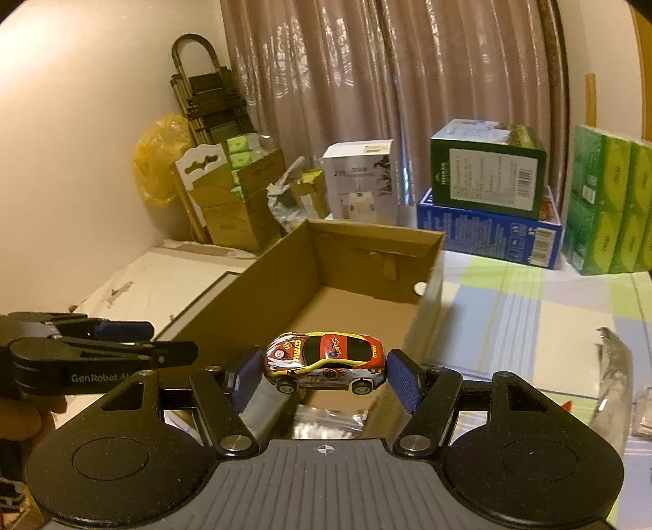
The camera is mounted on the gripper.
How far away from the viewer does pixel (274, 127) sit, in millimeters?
It's roughly 1781 millimeters from the lens.
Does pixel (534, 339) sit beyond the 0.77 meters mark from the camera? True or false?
False.
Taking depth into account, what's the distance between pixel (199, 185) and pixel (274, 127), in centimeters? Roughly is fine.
Somewhere around 79 centimeters.
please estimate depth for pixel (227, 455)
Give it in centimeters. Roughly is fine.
5 centimeters, roughly.
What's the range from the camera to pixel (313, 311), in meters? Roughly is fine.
I'd say 0.49 meters.
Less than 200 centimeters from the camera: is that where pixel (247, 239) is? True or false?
True.
